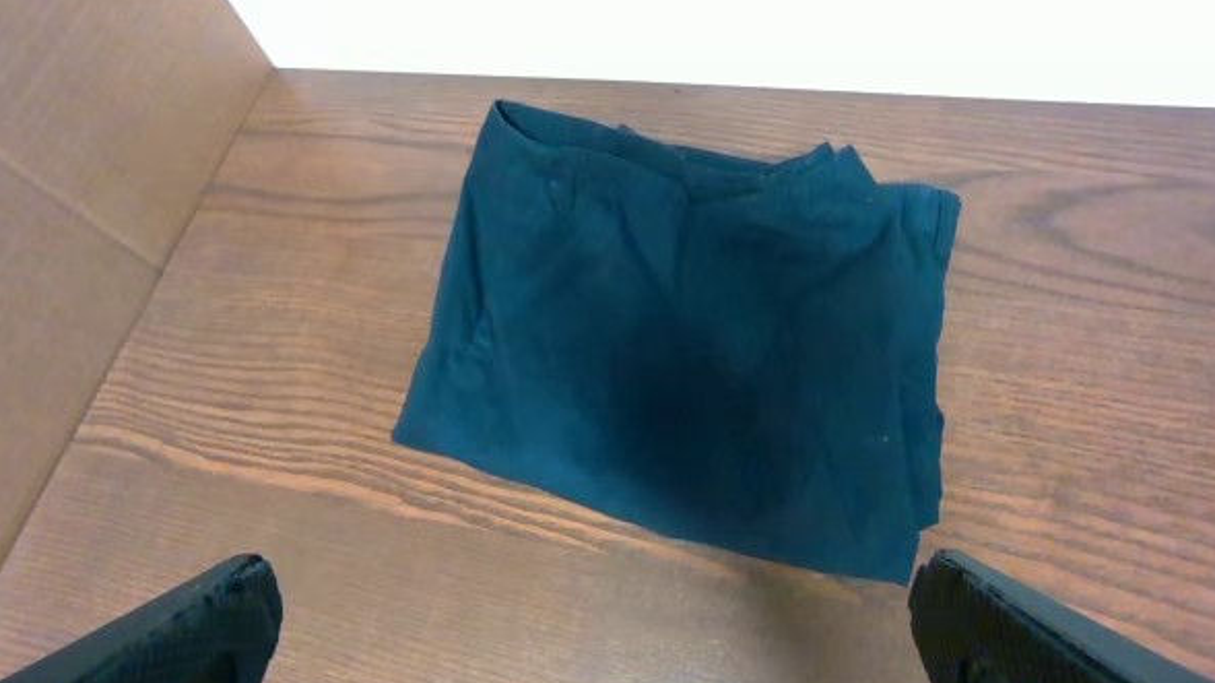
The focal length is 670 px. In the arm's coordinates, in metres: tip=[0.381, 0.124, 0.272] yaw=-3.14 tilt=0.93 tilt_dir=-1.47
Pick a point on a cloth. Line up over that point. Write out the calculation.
Cloth: at (677, 370)
Where the gripper would land: (662, 664)
Offset right in the image ~ 0.014 m
Offset up in the image ~ 0.149 m
Image right, in the arm's axes = (cos(yaw), sin(yaw)) = (cos(-3.14), sin(-3.14)) = (-1.000, -0.002)
Image up, in the arm's axes = (-sin(yaw), cos(yaw)) = (0.002, -1.000)
Move = offset right * image right + offset up * image up = 0.014 * (-1.000, -0.002) + 0.149 * (0.002, -1.000) = (-0.014, -0.149) m
Goal = tip + move = (0.381, 0.124) + (-0.014, -0.149) = (0.367, -0.025) m
Distance to move = sqrt((-0.014)**2 + (-0.149)**2) = 0.150 m
Already lined up (within 0.02 m)? 0.150 >= 0.02, so no
